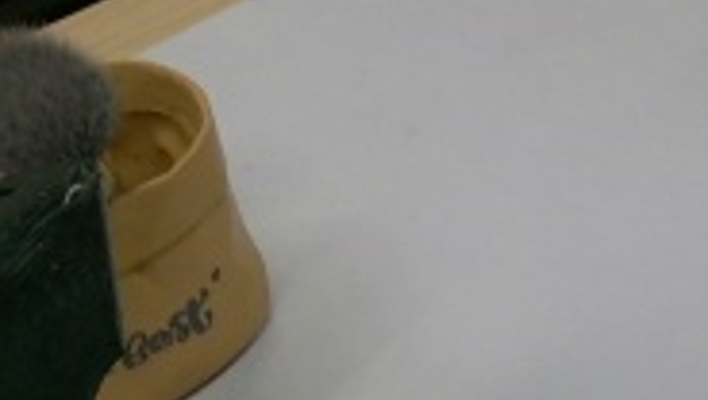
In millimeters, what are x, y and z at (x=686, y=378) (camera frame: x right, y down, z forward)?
(94, 51, 227)

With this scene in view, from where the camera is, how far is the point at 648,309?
24.7cm

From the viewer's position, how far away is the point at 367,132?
331mm

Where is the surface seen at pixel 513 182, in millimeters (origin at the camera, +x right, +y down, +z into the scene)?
(58, -6, 297)

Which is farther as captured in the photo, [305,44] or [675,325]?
[305,44]

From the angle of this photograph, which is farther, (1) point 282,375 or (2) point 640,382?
(1) point 282,375

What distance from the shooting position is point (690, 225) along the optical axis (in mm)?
269

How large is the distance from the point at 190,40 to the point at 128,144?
14.9cm

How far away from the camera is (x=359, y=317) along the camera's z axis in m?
0.263

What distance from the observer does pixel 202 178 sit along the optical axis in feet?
0.728

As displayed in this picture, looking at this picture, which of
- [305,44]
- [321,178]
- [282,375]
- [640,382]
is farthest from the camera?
[305,44]

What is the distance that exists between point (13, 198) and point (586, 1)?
34.0 centimetres

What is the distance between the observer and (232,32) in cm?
40.4

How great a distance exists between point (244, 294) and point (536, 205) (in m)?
0.105

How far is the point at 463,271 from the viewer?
10.65 inches

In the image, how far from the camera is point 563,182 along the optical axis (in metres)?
0.293

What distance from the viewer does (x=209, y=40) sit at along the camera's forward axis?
0.401 metres

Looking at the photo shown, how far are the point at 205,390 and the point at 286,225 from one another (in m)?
0.069

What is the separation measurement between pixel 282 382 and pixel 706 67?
21.5cm

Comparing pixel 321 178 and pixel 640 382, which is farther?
pixel 321 178

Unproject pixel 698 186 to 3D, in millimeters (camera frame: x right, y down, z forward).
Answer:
(122, -5, 281)

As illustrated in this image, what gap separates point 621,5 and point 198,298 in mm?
247

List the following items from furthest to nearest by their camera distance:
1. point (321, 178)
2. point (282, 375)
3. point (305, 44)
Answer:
point (305, 44) → point (321, 178) → point (282, 375)
